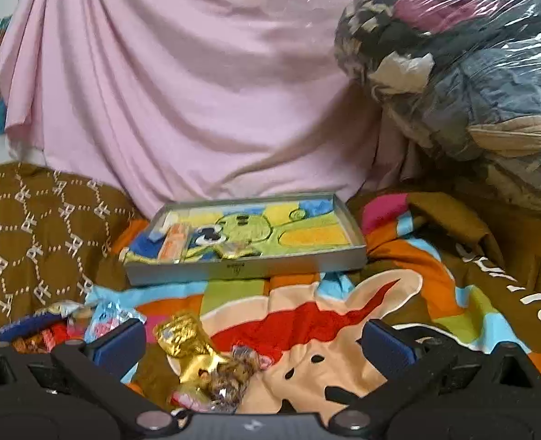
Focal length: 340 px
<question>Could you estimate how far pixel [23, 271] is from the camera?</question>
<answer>15.9 in</answer>
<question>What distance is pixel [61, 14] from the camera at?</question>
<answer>22.9 in</answer>
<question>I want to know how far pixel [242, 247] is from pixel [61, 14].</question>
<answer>28.0 in</answer>
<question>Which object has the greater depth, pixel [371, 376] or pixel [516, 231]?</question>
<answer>pixel [516, 231]</answer>
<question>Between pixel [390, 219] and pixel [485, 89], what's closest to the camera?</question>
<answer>pixel [485, 89]</answer>
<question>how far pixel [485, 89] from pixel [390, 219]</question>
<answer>9.4 in</answer>
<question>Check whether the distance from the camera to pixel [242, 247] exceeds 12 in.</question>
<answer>yes</answer>
